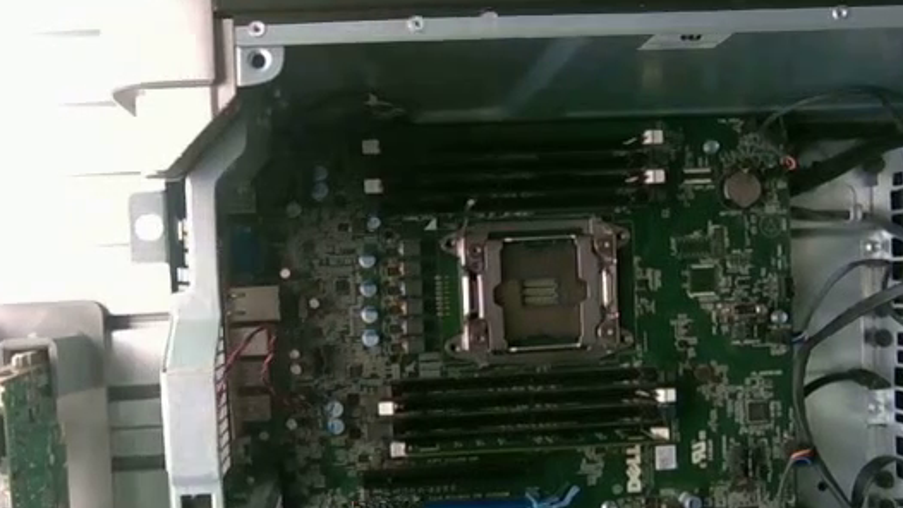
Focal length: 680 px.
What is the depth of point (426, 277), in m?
0.36
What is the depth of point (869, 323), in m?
0.39
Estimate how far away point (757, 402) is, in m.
0.37
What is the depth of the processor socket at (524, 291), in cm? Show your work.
True span ≈ 8.3 cm
Edge pixels: (463, 295), (617, 287)
Span in pixels = sqrt((617 - 463)^2 + (295 - 287)^2) = 154 px
Distance from the camera = focal length * true span / span in pixels = 680 * 8.3 / 154 = 36.6 cm
